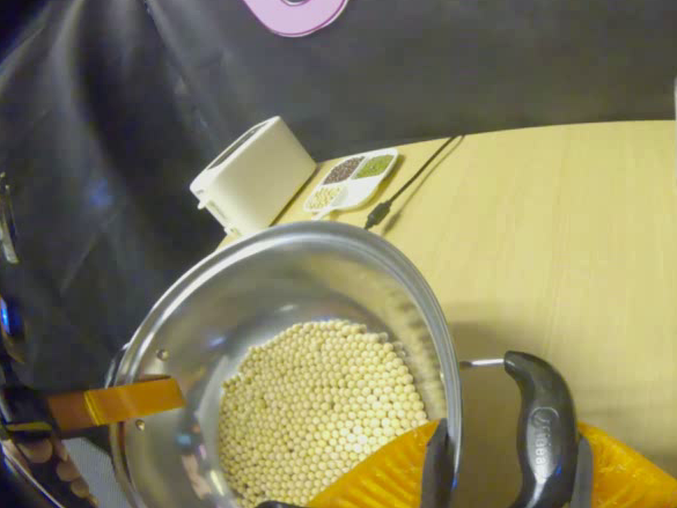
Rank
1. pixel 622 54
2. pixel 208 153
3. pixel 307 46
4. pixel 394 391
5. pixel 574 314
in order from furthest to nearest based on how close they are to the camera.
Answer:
pixel 208 153 > pixel 307 46 > pixel 622 54 > pixel 574 314 > pixel 394 391

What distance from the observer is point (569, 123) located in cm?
44.6

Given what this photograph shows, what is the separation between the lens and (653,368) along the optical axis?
0.19 m

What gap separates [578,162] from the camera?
1.258ft

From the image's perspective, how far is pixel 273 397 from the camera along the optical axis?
244 millimetres

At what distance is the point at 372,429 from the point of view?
0.19 m

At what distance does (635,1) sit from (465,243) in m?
0.42

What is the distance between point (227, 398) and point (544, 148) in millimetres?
503

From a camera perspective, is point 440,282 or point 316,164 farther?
point 316,164

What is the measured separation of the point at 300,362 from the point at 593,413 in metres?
0.22

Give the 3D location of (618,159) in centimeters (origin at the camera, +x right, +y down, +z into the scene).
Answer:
(33.0, -14.4, 34.7)

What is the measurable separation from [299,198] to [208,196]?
7.24 inches

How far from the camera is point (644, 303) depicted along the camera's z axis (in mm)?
225

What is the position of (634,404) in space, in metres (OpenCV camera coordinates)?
(0.201, 0.128, 0.183)

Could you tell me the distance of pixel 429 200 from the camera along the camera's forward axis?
0.50 m

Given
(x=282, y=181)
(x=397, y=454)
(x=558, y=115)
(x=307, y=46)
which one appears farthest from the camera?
(x=282, y=181)

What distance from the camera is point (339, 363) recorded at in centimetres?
23.7

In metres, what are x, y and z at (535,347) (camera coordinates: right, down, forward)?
(0.160, 0.091, 0.269)

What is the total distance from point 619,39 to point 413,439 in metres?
0.53

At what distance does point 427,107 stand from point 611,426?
56.4 cm

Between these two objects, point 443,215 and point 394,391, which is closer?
point 394,391

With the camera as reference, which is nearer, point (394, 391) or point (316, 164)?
point (394, 391)

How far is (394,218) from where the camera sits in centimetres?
51.5
